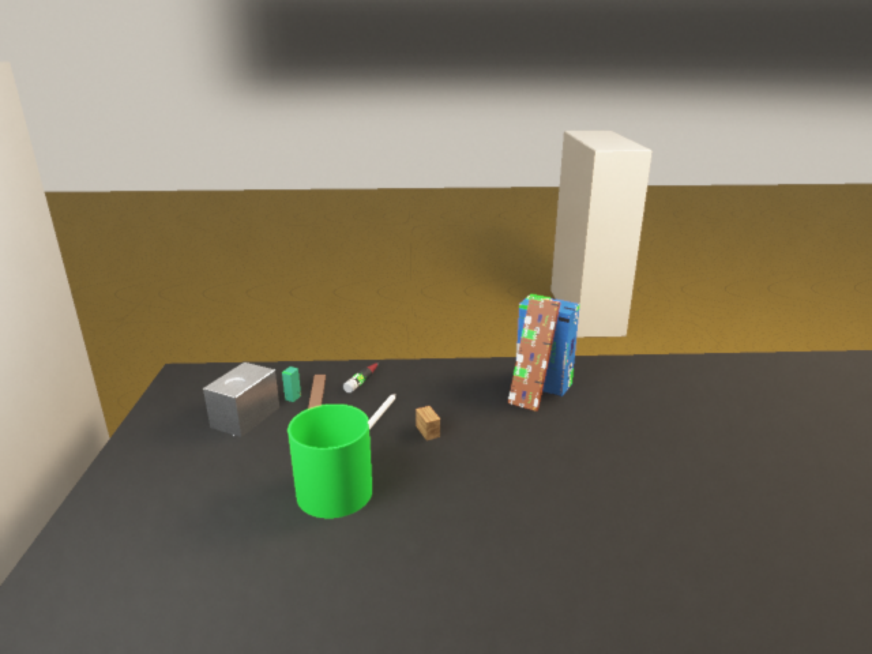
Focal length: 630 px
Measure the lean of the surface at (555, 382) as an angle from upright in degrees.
1 degree
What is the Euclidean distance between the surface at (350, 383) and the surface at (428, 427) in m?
0.18 m
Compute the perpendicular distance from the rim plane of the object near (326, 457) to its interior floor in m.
0.10 m
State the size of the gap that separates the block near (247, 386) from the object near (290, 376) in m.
0.02 m
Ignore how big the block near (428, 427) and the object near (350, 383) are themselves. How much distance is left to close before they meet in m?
0.14 m
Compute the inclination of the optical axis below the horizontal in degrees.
25 degrees
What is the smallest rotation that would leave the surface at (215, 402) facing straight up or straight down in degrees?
90 degrees
